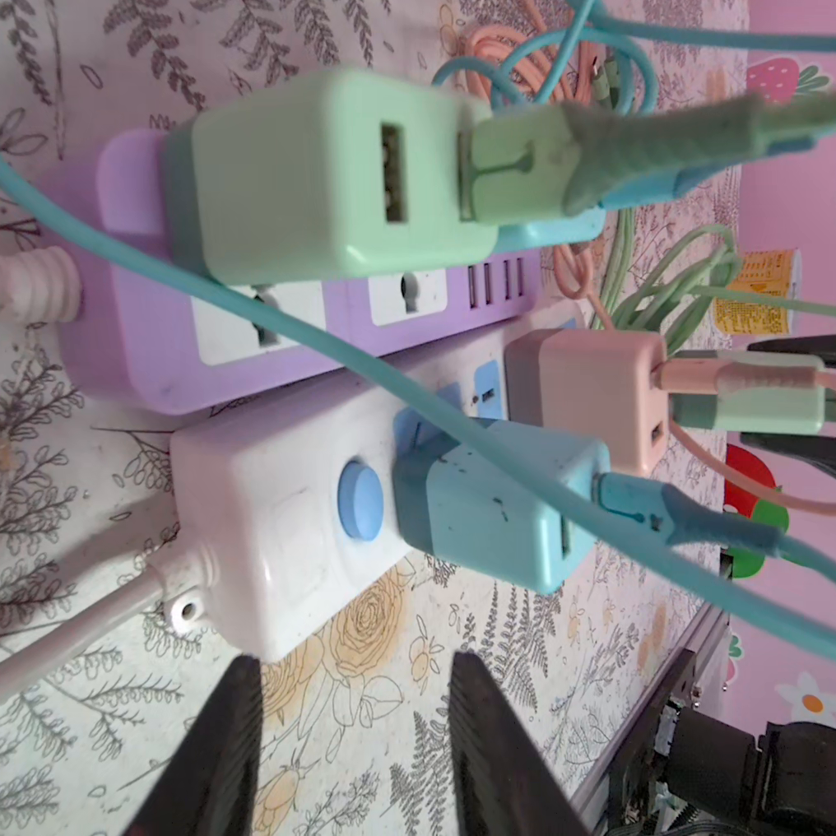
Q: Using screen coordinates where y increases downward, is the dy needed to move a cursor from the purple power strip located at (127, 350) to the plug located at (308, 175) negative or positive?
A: Negative
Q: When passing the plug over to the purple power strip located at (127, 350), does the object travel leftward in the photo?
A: Yes
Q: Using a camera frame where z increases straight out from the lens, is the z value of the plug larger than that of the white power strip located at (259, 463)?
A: No
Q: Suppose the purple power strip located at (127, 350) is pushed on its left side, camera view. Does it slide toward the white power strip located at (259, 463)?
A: Yes
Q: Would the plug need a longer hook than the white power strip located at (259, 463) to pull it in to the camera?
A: No
